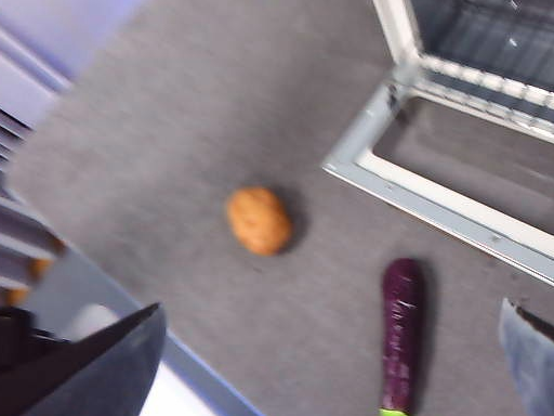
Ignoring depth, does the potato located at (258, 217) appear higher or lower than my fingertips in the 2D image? higher
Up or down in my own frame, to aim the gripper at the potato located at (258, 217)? down
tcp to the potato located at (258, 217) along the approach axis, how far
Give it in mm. about 396 millimeters
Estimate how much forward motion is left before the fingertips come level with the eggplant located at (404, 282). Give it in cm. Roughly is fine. about 32 centimeters
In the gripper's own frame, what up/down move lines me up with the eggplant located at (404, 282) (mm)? 155 millimeters down
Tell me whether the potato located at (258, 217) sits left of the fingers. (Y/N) Y
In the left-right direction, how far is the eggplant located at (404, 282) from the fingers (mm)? 63 millimeters right
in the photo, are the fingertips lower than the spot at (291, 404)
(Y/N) N
